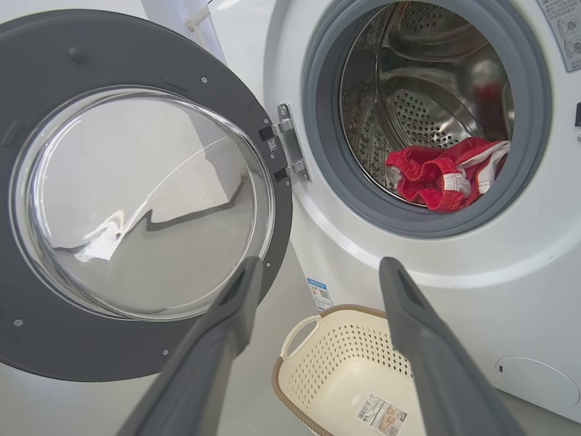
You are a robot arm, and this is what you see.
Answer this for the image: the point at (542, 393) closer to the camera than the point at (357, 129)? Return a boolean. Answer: true
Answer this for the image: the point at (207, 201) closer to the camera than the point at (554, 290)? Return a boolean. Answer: false
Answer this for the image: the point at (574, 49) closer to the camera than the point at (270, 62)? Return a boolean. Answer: true
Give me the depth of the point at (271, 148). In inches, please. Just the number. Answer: 19.0
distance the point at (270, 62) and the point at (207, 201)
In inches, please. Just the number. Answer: 9.0
